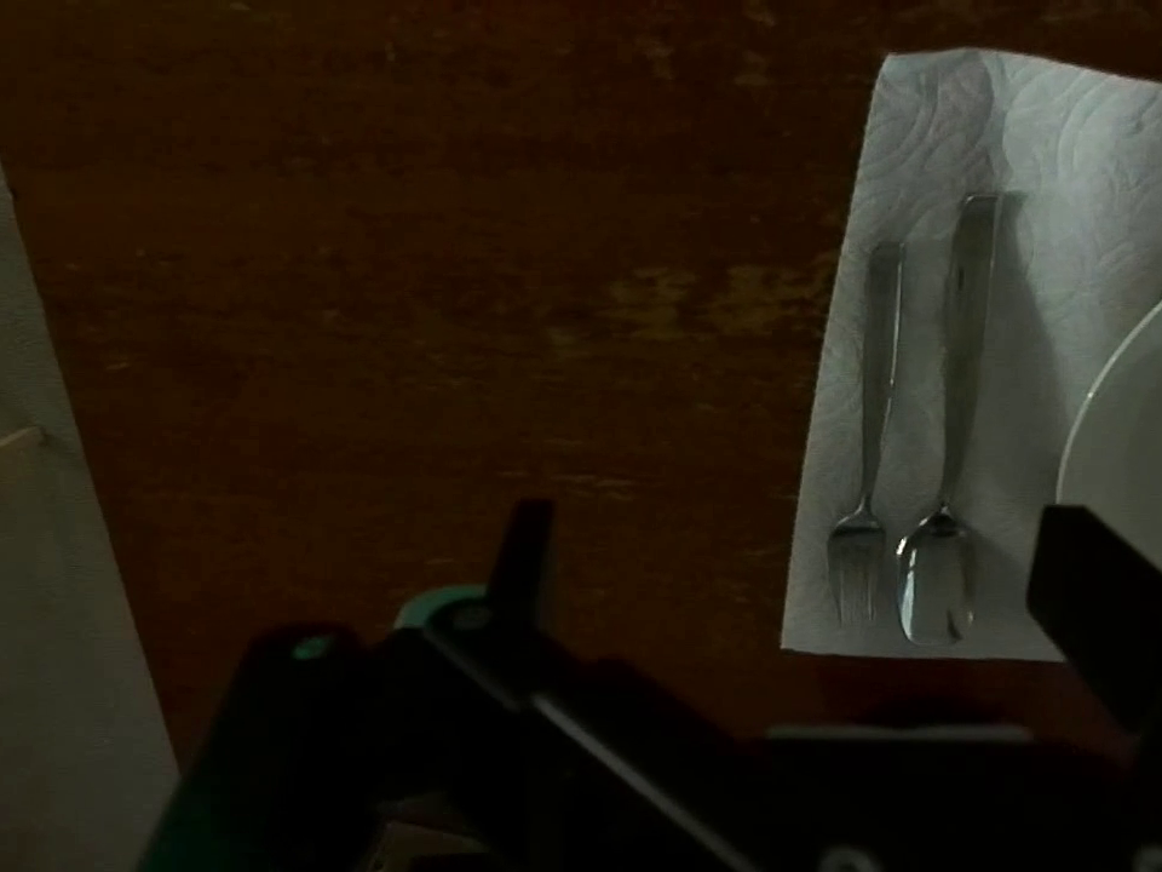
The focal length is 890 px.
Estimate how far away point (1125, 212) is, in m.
0.317
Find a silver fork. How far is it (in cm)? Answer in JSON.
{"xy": [856, 543], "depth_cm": 41.1}
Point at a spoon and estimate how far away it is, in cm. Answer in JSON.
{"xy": [937, 549], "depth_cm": 39.7}
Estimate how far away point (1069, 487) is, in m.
0.364
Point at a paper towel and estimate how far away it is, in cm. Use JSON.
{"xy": [1146, 171], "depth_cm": 30.7}
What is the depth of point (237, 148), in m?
0.339
